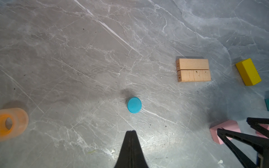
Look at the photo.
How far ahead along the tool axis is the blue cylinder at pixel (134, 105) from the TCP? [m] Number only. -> 0.083
